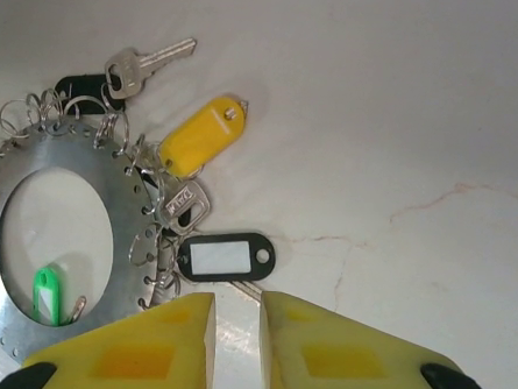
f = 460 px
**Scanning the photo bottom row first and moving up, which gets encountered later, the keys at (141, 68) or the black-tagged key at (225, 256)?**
the keys

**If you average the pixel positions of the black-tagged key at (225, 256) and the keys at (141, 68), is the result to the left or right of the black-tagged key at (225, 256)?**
left

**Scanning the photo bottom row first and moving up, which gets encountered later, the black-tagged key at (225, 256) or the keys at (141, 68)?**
the keys

